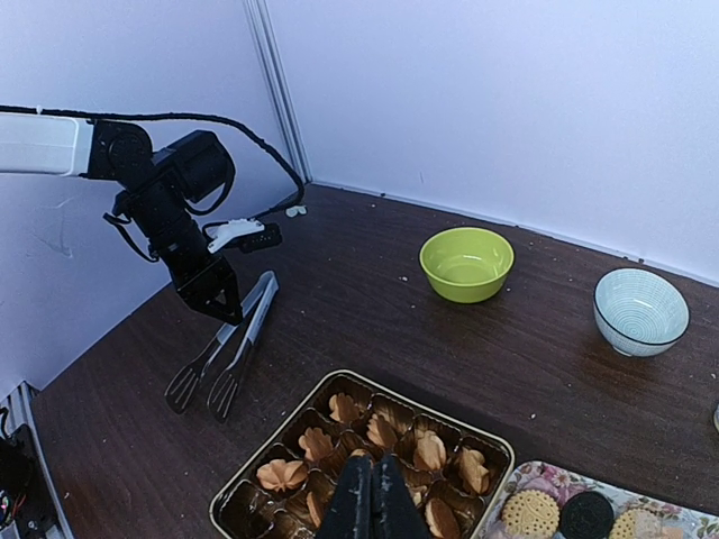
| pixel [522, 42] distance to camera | 40.9 centimetres. |
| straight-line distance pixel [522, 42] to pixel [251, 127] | 53.8 centimetres. |
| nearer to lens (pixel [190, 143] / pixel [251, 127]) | Pixel [190, 143]. |
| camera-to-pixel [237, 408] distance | 38.7 centimetres. |
